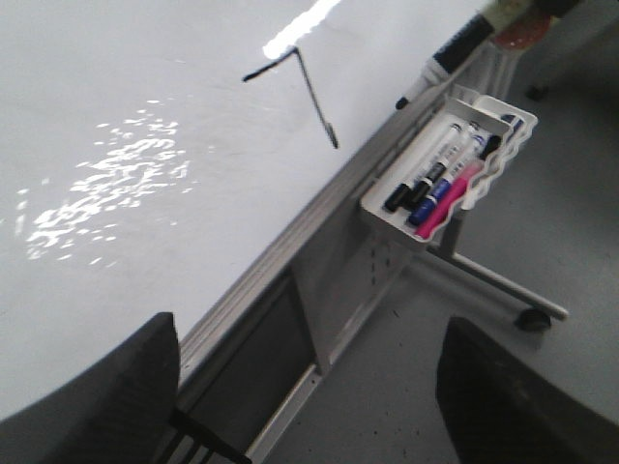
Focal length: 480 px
1. What's the camera depth reading for point (165, 336)? Tell me briefly.
Close to 100 millimeters.
2. Would you say point (68, 75) or point (307, 92) is farther from the camera? Tell me briefly.
Looks like point (307, 92).
3. Distance of point (124, 371) from the lens? Tell me briefly.
I'd say 84 millimeters.
4. which is deeper point (466, 441) or point (238, 220)
Tell me briefly.
I'd go with point (238, 220).
5. distance camera point (142, 217)
Tell me briefly.
The camera is 269 millimeters from point (142, 217).
6. How far off is point (466, 441) from point (238, 220)? Tell me briefly.
The distance is about 222 millimeters.
